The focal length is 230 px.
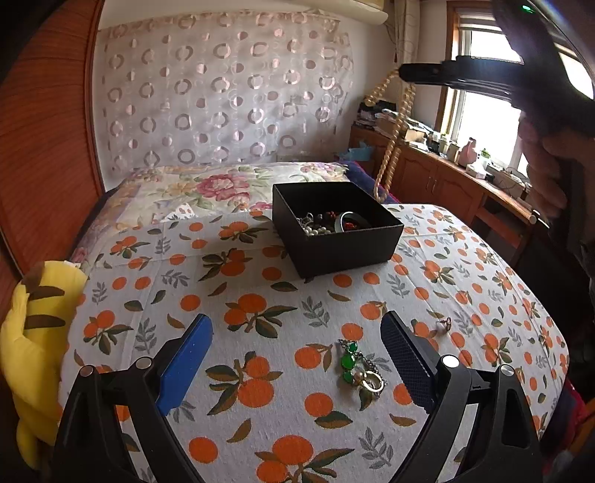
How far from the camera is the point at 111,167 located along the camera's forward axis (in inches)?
57.20

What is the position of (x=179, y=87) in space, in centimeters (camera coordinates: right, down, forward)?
(-96.5, -135.7, 131.4)

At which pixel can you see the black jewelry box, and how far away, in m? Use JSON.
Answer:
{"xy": [337, 234], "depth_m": 0.221}

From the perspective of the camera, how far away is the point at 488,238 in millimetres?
1257

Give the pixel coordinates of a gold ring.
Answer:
[363, 382]

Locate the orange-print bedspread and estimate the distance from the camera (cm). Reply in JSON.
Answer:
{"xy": [260, 297], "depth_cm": 22.2}

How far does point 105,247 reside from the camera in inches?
9.87

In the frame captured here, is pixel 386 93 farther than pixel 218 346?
Yes

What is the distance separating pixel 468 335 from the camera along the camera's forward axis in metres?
0.194

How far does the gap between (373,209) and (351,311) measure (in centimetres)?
15.0

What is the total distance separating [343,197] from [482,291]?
262 mm

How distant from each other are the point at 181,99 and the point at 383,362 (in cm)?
209.7

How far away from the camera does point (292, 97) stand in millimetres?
1693

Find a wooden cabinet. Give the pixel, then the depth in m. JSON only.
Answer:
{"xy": [446, 178], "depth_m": 1.199}

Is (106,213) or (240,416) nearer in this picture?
(240,416)

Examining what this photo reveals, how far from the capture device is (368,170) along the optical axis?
184.8 centimetres

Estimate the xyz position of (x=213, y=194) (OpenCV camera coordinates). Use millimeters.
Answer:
(-384, -267, 976)

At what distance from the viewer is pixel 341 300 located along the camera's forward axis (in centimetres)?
22.9

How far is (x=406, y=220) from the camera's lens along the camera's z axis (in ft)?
1.260

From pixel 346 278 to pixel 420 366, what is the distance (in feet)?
0.609

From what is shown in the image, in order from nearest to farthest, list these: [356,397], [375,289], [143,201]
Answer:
[356,397] → [375,289] → [143,201]

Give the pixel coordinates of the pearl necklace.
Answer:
(391,149)

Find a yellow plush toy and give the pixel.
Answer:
[30, 334]
